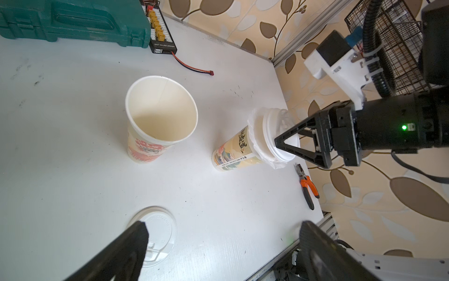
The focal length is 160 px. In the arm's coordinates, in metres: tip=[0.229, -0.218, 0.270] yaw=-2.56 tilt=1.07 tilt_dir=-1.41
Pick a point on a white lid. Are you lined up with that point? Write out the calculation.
White lid: pixel (158, 219)
Where the gripper would land, going straight down: (138, 225)
Gap right in the picture ~ 0.027 m
Gap up in the picture ~ 0.010 m
Picture right, in the arm's axes = (cos(yaw), sin(yaw)) = (cos(-2.56), sin(-2.56)) = (-0.836, -0.549)
Picture up, in the arm's axes = (-sin(yaw), cos(yaw)) = (0.549, -0.836)
Move = gap right * picture right + gap up * picture up = 0.027 * (-0.836, -0.549) + 0.010 * (0.549, -0.836) = (-0.017, -0.023) m
Goal = tip + move = (0.229, -0.218) + (-0.017, -0.023) = (0.212, -0.241) m
Distance to move = sqrt((-0.017)**2 + (-0.023)**2) = 0.029 m
Lined up (within 0.02 m)? 0.029 >= 0.02, so no
